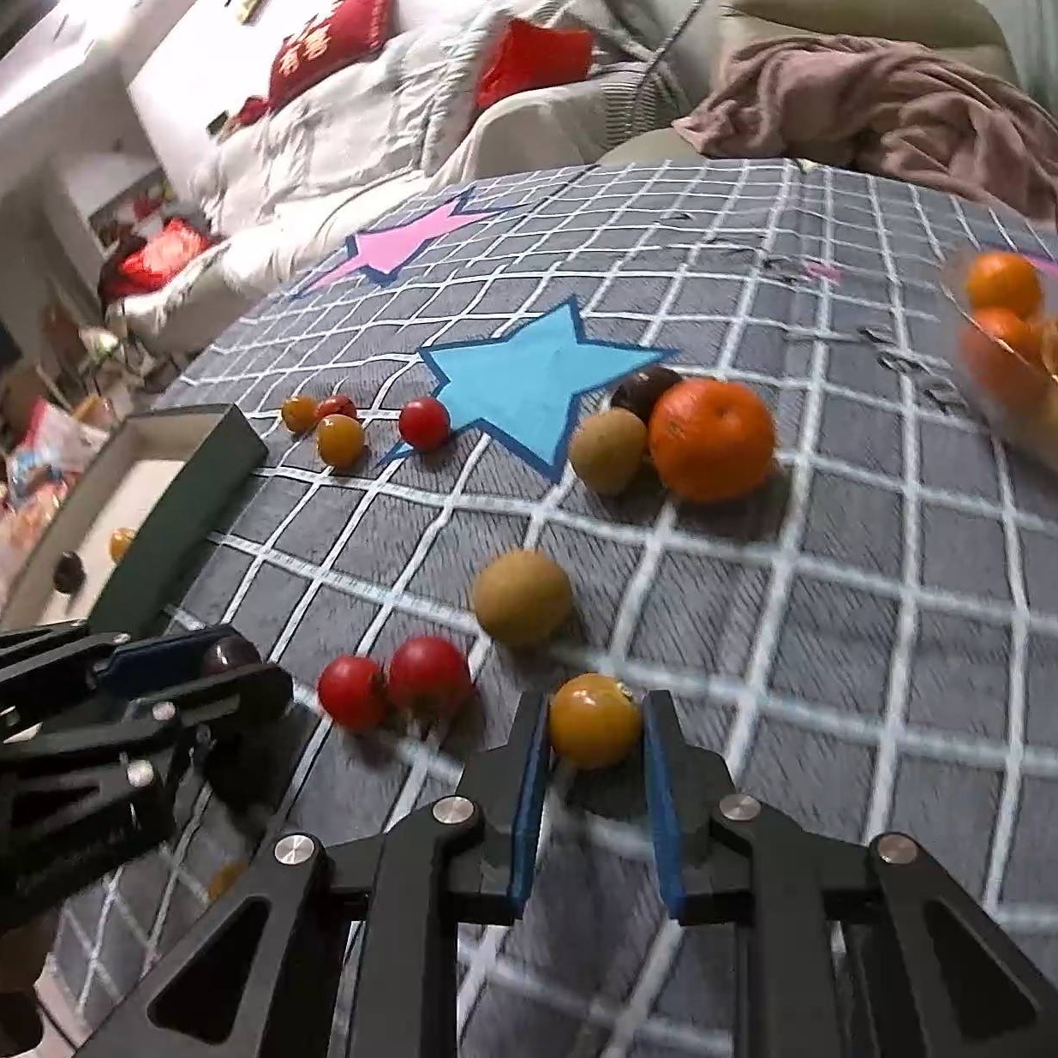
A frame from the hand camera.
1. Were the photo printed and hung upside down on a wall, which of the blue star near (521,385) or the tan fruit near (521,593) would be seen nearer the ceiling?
the tan fruit
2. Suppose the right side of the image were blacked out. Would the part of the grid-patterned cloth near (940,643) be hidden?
yes
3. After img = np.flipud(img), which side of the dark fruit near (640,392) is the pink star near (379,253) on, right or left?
left
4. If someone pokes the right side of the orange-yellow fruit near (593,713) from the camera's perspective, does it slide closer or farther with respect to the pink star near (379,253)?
closer
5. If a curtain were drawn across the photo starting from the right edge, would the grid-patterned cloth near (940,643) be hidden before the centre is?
yes
